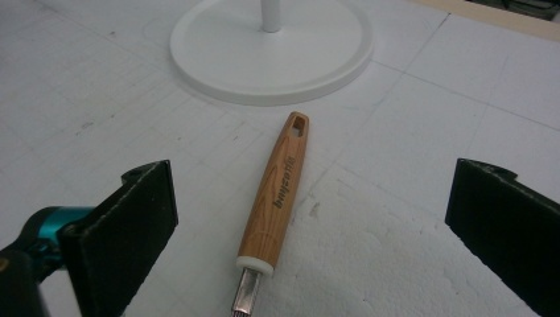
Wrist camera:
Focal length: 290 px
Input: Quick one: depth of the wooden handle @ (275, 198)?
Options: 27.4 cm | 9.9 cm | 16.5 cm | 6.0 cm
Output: 16.5 cm
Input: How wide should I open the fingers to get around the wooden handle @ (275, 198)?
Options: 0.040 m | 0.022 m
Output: 0.022 m
